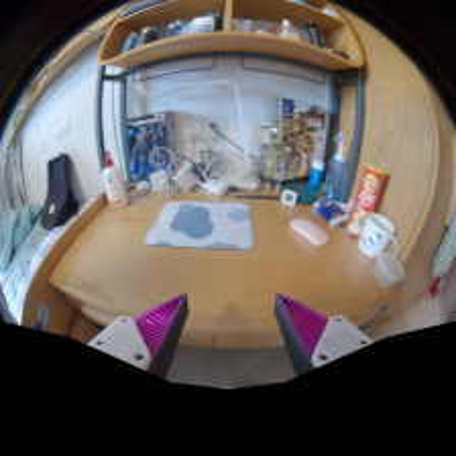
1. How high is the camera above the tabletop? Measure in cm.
26.7
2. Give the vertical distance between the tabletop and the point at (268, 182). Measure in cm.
3.5
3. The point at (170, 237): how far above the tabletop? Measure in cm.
0.0
